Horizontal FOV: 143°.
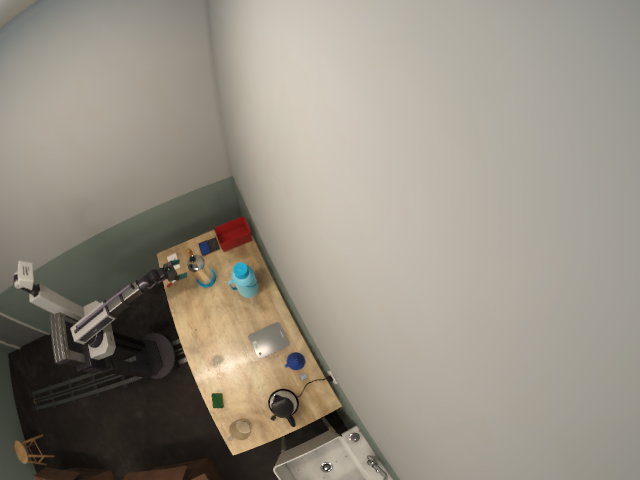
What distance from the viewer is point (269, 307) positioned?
1590 mm

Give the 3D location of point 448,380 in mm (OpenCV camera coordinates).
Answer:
(197, 215, 317)

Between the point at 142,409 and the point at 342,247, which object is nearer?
the point at 342,247

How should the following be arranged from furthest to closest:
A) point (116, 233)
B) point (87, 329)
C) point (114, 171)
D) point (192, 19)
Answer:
point (116, 233), point (114, 171), point (87, 329), point (192, 19)

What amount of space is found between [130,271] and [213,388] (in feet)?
4.908

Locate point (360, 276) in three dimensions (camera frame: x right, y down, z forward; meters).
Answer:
(0.076, 0.069, 0.474)

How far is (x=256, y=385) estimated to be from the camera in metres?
1.331

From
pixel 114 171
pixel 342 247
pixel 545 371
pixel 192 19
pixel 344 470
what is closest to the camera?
pixel 545 371

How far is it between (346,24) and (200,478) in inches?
92.46

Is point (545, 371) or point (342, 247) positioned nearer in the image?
point (545, 371)

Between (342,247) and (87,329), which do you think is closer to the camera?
(342,247)

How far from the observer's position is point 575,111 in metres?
0.086

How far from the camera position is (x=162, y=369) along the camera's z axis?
1.780m

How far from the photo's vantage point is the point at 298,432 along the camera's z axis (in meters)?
1.868

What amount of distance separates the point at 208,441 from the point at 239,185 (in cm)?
229.0

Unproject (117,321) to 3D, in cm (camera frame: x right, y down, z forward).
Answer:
(-223.3, 89.9, 210.2)

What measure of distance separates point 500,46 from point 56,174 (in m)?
1.890

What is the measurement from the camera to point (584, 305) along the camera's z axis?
0.378 ft

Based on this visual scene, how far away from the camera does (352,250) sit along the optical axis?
463 millimetres

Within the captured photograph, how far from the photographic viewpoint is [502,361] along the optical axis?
210mm

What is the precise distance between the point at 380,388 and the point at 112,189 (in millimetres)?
1826

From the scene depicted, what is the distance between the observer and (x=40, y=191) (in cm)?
87.9

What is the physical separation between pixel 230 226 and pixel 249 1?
60.13 inches
